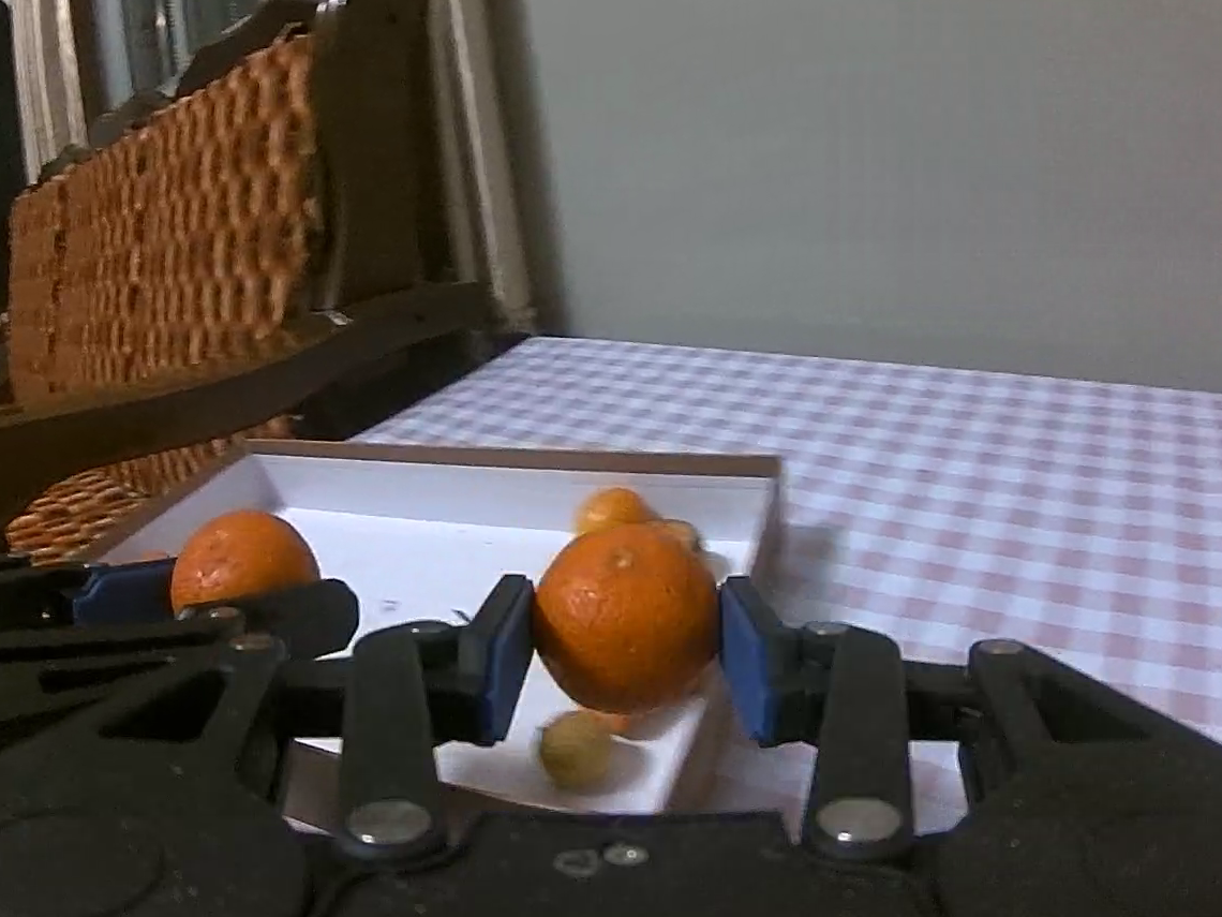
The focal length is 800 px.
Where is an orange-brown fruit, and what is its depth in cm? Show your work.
Location: (625, 607)
Opposite edges: (619, 526), (631, 713)
Apparent size = √((631 - 619)² + (713 - 526)²) = 187 px
True size ≈ 3.3 cm
Distance = focal length · true size / apparent size = 800 · 3.3 / 187 = 14.1 cm
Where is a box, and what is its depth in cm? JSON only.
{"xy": [422, 530], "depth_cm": 41.7}
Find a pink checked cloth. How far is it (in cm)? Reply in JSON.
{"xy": [1196, 549], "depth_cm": 29.5}
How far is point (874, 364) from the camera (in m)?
0.582
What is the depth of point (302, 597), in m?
0.181
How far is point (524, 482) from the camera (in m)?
0.396
